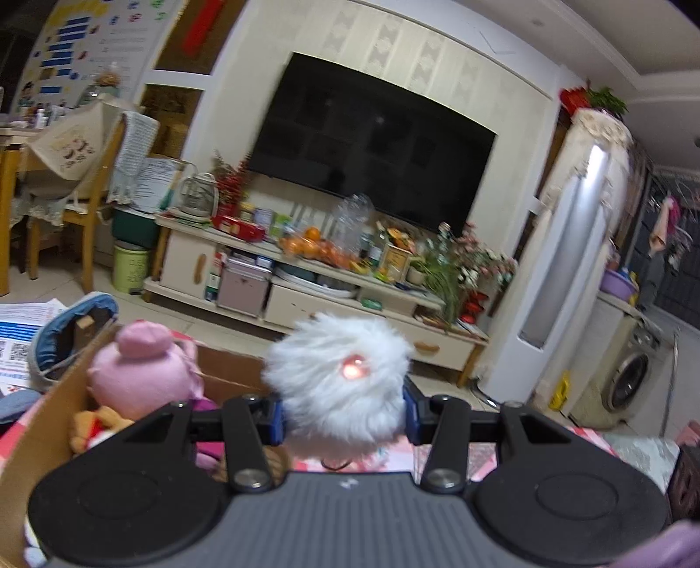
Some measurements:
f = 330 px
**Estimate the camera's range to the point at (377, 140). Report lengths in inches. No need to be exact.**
55 in

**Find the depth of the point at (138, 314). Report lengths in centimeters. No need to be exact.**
117 cm

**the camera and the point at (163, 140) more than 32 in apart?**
yes

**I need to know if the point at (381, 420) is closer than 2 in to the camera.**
no

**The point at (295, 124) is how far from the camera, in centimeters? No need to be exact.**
133 cm

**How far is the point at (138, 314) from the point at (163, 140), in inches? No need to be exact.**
36 in

